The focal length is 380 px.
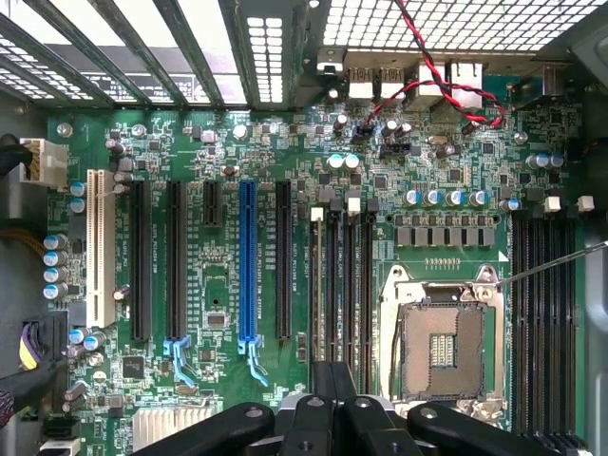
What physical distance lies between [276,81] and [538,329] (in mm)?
209

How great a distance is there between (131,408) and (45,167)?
14.2 cm

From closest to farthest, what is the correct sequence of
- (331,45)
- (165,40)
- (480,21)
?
(480,21) → (331,45) → (165,40)

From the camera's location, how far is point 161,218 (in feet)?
0.71

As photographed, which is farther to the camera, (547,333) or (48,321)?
(547,333)

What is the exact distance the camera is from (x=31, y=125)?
20.7cm

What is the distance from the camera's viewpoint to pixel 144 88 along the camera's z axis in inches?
8.43

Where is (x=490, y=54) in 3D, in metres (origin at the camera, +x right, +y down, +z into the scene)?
(0.097, -0.092, 0.191)

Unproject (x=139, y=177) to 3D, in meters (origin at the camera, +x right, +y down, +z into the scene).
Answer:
(-0.096, -0.032, 0.217)

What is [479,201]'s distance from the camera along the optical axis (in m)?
0.22

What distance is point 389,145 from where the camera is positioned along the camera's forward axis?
21.5cm

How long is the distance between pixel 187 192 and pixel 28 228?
0.287 feet

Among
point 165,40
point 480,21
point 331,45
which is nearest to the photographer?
point 480,21

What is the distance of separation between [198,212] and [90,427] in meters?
0.14

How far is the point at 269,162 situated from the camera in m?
0.22

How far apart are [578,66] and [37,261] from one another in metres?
0.32

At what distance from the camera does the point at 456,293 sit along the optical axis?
226 mm

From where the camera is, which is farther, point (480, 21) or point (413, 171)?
point (413, 171)

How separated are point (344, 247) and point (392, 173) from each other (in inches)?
2.11

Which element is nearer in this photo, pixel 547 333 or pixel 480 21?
pixel 480 21

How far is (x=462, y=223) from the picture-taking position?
22.7 centimetres

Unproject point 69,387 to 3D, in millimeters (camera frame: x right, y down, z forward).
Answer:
(-135, 90, 214)

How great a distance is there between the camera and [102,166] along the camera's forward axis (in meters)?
0.22
